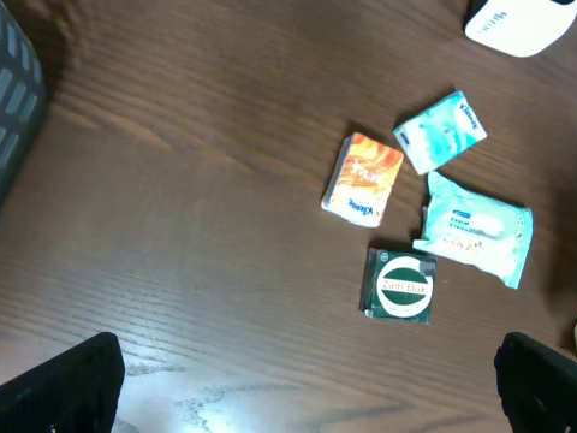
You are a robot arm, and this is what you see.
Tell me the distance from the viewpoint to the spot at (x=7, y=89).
25.5 centimetres
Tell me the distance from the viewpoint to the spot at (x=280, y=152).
36.4 centimetres
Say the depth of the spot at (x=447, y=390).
38.8 centimetres
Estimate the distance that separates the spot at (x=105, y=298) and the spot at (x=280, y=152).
19.8 centimetres
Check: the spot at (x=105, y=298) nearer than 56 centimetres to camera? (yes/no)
Yes
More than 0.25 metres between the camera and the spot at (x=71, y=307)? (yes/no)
Yes
